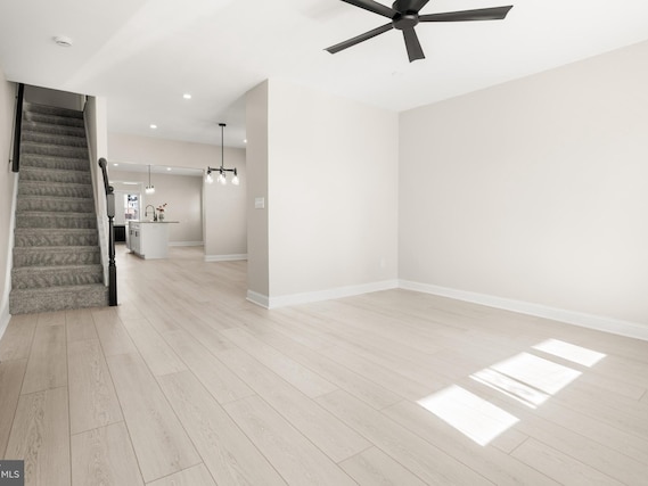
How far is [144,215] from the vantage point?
1246cm

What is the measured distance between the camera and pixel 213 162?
7591 millimetres

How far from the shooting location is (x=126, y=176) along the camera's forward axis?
38.7 feet

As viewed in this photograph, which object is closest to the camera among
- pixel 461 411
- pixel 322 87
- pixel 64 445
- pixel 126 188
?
pixel 64 445

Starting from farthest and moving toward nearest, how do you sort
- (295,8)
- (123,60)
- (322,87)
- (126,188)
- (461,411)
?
(126,188), (322,87), (123,60), (295,8), (461,411)

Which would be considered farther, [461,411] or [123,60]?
[123,60]

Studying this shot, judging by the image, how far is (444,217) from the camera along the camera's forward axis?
15.5ft

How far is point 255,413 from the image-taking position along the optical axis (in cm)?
179

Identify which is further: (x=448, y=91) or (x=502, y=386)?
(x=448, y=91)

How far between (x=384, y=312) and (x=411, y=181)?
2.14 m

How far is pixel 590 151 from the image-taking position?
345cm

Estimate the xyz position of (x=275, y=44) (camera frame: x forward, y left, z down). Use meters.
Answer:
(3.10, 0.44, -1.77)

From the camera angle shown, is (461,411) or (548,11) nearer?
(461,411)

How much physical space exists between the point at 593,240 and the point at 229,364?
3.51m

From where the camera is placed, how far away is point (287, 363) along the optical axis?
8.03 ft

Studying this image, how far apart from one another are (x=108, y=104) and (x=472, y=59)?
4558 mm

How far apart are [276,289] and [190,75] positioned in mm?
2546

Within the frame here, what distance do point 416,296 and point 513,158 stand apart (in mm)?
2004

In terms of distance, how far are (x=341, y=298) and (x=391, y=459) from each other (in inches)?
120

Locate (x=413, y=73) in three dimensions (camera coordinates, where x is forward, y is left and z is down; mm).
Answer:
(3780, -957, -1818)

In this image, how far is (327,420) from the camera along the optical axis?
1.75 meters

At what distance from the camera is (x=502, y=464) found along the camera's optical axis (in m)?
1.47

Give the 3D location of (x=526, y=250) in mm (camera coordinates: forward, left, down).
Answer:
(3939, -2224, 87)
